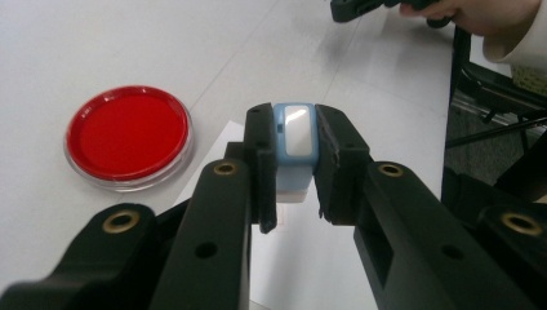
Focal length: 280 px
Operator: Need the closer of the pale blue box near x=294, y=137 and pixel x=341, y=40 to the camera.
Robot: The pale blue box near x=294, y=137, I think.
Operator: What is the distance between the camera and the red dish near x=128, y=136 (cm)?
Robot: Around 18.5 cm.
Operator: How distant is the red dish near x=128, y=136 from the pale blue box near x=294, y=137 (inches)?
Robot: Around 5.2 in, point to point.
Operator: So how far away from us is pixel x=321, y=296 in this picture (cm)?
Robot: I'd estimate 16.3 cm.
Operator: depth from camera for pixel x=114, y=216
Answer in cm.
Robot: It's 6.2 cm away.
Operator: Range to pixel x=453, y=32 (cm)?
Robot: Its depth is about 32.6 cm.
